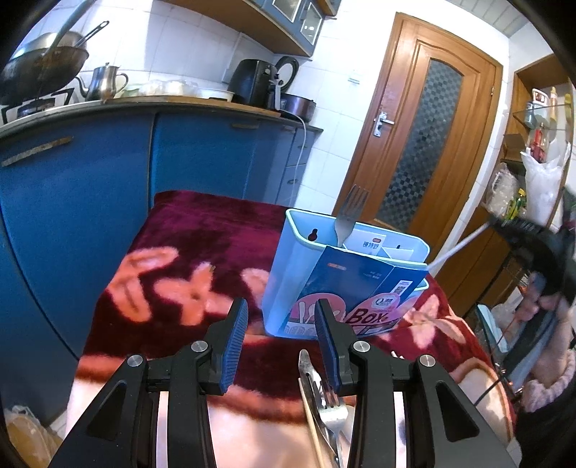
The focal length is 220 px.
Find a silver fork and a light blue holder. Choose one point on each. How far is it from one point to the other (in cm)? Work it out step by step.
Silver fork: at (347, 219), depth ≈ 21.8 cm
Light blue holder: at (288, 273), depth ≈ 18.3 cm
Gap in the image plane ≈ 7.9 cm
Depth gap = 21.8 − 18.3 = 3.5 cm
Distance = √(gap in the image plane² + depth gap²) = √(7.9² + 3.5²) = 8.6 cm
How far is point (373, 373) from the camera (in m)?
0.06
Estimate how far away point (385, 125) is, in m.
1.17
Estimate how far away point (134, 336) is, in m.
0.17
